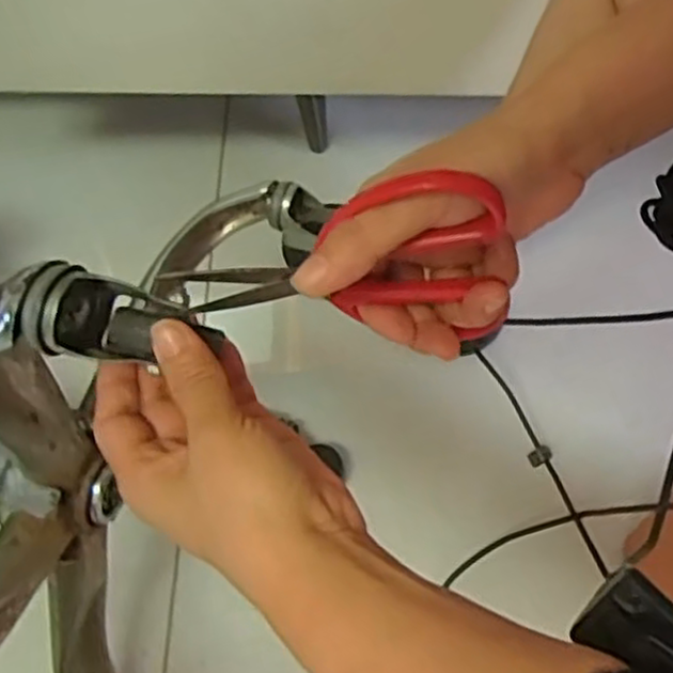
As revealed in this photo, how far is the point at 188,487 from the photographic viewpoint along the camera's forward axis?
287 millimetres

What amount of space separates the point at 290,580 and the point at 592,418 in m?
0.529

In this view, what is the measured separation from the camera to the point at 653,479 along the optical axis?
701mm

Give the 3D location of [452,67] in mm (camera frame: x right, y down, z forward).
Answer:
(116, -267, 700)

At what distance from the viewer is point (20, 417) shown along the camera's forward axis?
0.428 metres

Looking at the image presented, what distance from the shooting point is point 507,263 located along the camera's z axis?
0.318 metres

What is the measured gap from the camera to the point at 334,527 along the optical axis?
0.285 m

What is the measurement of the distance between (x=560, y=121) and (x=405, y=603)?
17.6 centimetres

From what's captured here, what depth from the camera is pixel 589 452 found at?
0.719m

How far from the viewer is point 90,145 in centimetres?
93.3

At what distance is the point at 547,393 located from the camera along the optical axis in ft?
2.397

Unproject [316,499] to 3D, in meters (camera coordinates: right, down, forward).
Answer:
(-0.005, 0.056, 0.288)

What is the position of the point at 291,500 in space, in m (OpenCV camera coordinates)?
(-0.014, 0.055, 0.280)

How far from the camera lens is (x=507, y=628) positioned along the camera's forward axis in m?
0.249
